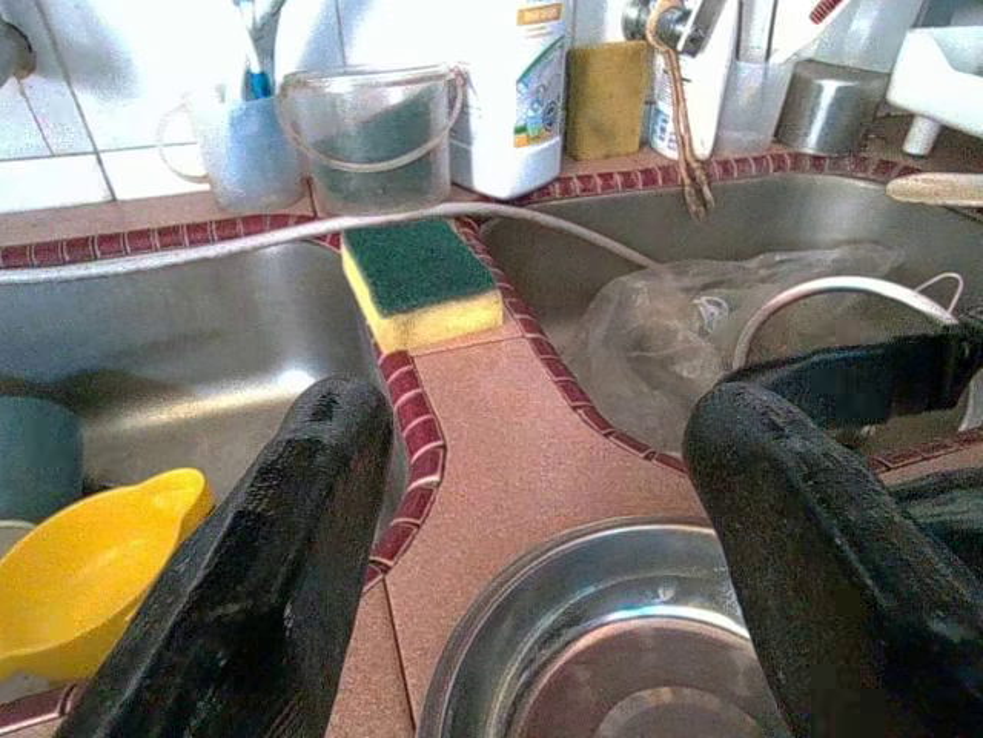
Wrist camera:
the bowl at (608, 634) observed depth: 19.5 centimetres.
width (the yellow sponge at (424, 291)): 7.2 centimetres.
